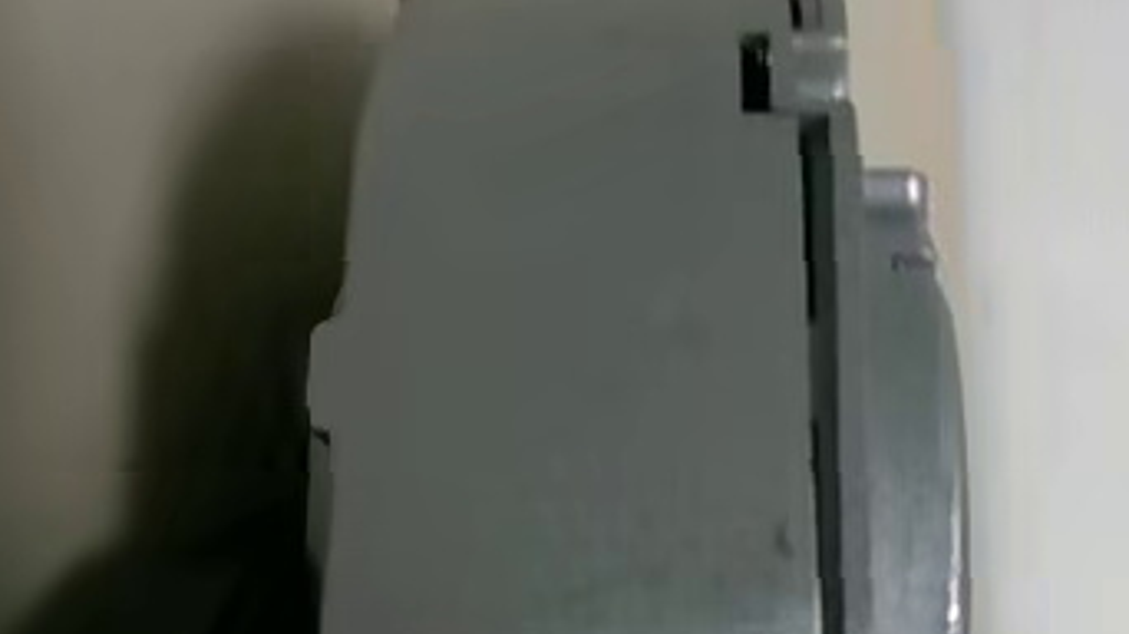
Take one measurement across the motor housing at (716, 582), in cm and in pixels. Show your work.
Physical span: about 3.8 cm
Edges: (321, 582), (968, 582)
Span in the image = 968 - 321 = 647 px
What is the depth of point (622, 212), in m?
0.074
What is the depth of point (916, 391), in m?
0.082
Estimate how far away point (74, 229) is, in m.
0.083
